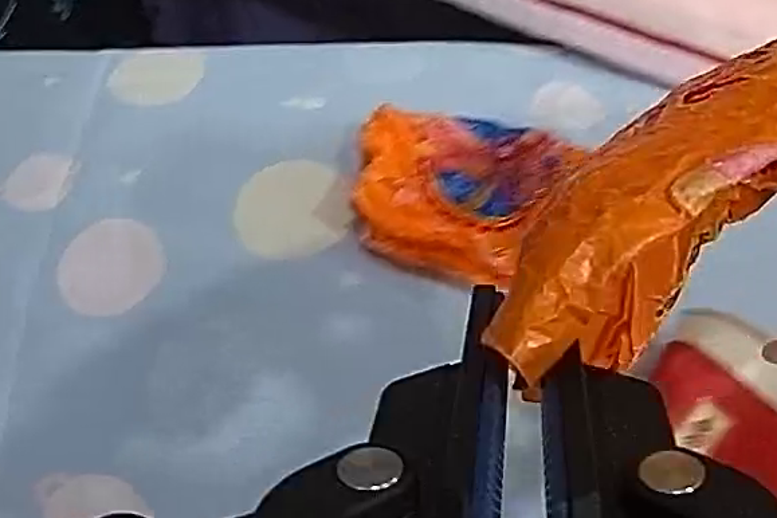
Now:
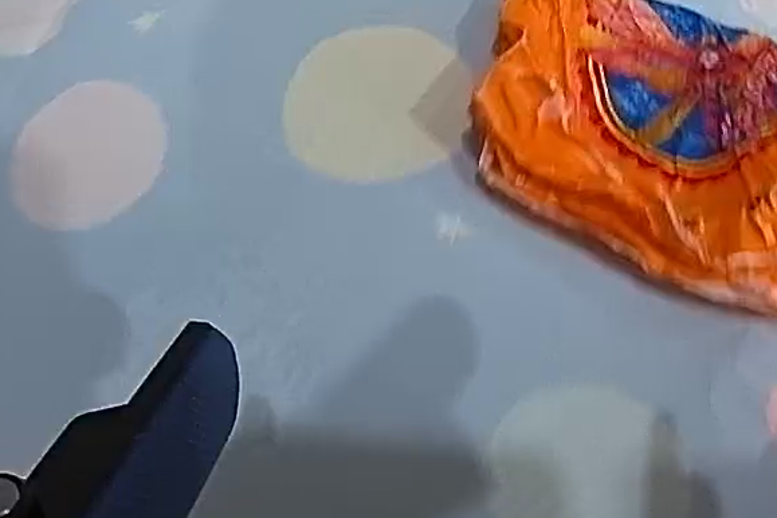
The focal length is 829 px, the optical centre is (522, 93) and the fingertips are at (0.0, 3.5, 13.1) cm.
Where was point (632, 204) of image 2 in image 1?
[461, 247]
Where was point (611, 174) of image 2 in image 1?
[446, 231]
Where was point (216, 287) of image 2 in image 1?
[217, 340]
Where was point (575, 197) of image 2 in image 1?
[425, 249]
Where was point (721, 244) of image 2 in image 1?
[519, 262]
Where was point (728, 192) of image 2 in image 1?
[520, 231]
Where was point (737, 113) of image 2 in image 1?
[524, 183]
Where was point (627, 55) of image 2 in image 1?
[449, 158]
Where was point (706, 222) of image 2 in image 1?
[509, 251]
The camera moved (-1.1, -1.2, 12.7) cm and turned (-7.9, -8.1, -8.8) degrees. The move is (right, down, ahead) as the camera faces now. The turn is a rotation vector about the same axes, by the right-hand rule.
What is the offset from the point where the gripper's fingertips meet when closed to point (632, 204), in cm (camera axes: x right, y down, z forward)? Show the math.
In image 1: (461, 247)
Lens distortion: small
Corrected for the turn = (461, 247) rotated by (7.9, 8.1, 8.8) degrees = (564, 129)
Shift in y = 129 - 204 = -75 px
Pixels from centre = 129 - 93 = 36 px
Depth = (focal length * move down - pixels from centre * move ahead) / shift = (829 * (-1.2) - 36 * 12.7) / (-75) = (-994.8 - 457.2) / (-75) = -1452 / (-75) = 19.4 cm
Right of the camera = (x - centre x) * depth / focal length = (632 - 522) * 19.4 / 829 = 2.6 cm
Down from the camera = (y - centre y) * depth / focal length = (204 - 93) * 19.4 / 829 = 2.6 cm
From the fingertips = (right, down, depth) - fingertips = (2.6, 2.6, 19.4) - (0.0, 3.5, 13.1) = (2.6, -0.9, 6.3) cm
Is that point where the fingertips would close? no
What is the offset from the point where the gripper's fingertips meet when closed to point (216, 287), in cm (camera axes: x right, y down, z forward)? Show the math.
In image 1: (217, 340)
Lens distortion: too large to triangulate
Estimated depth ~ 18.6 cm
Right of the camera ~ -7.4 cm
Down from the camera ~ 4.7 cm
From the fingertips = (right, down, depth) - fingertips = (-7.4, 4.7, 18.6) - (0.0, 3.5, 13.1) = (-7.4, 1.2, 5.5) cm
Is that point where the fingertips would close? no
